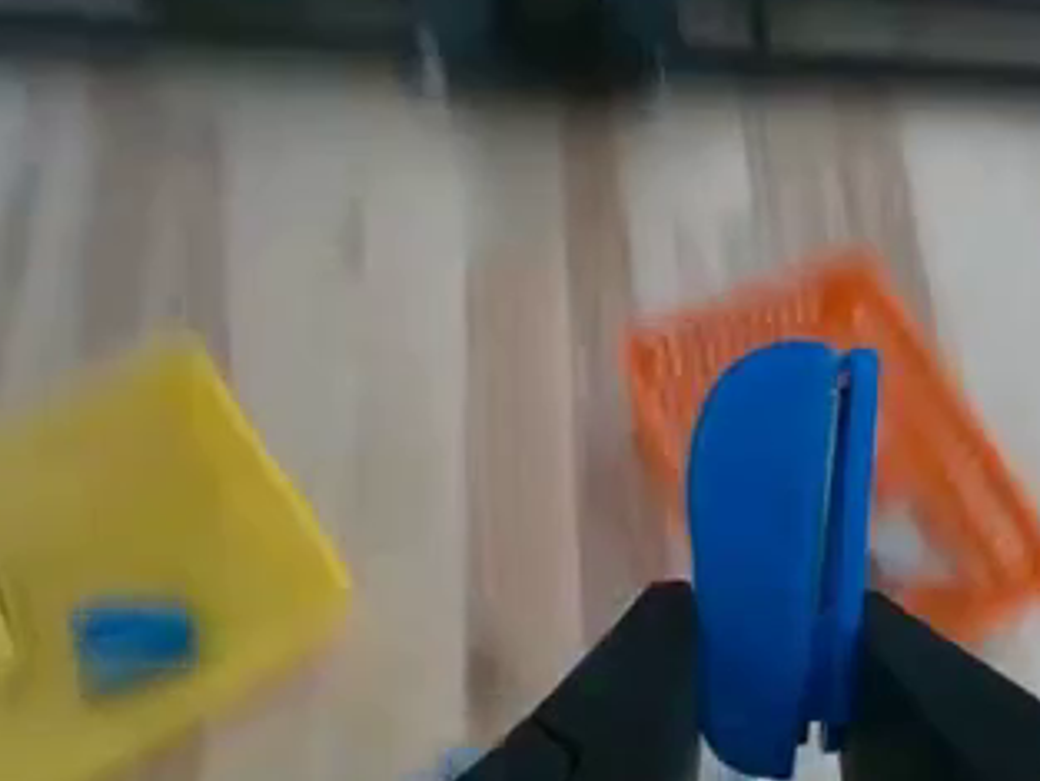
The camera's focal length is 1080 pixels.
- the blue stapler overall length (centimetres): 4
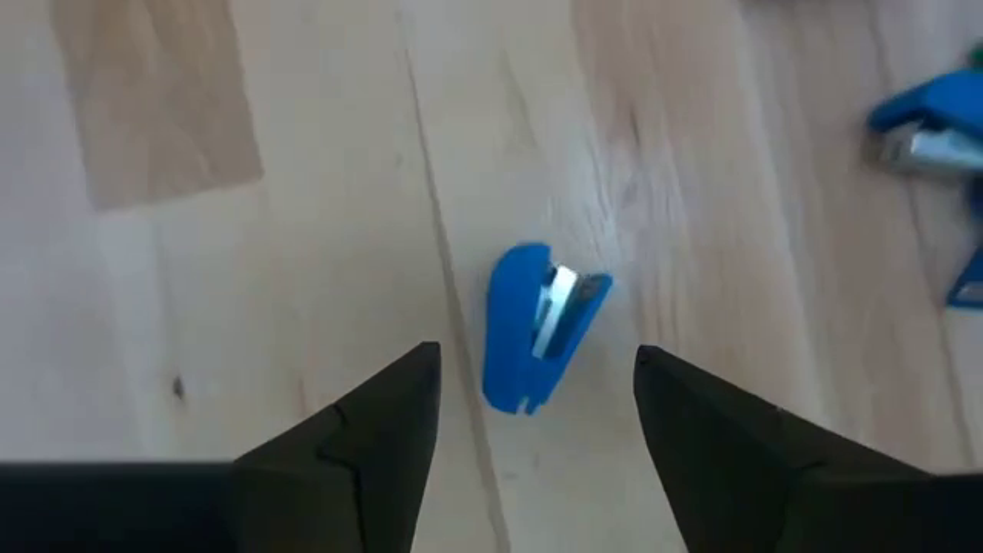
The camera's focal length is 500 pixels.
- the small blue stapler overall length (centimetres): 4
